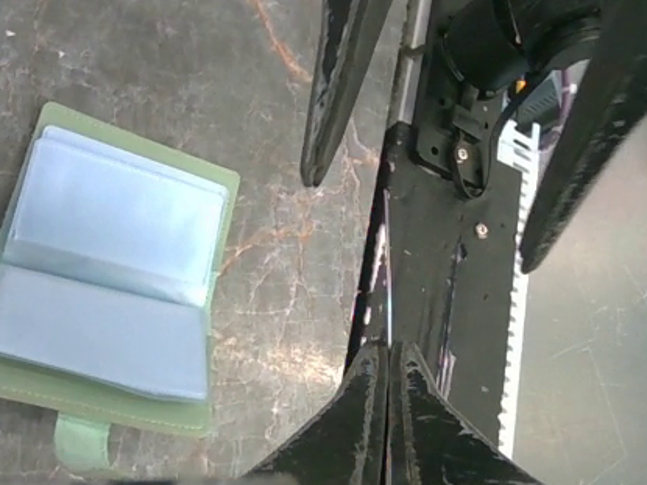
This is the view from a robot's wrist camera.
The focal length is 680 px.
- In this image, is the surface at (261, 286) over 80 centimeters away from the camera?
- No
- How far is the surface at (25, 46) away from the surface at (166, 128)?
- Looks like 7.6 centimeters.
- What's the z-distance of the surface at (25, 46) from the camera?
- I'd estimate 35.7 centimeters.
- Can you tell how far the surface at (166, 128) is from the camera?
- The surface at (166, 128) sits about 38.1 centimeters away.
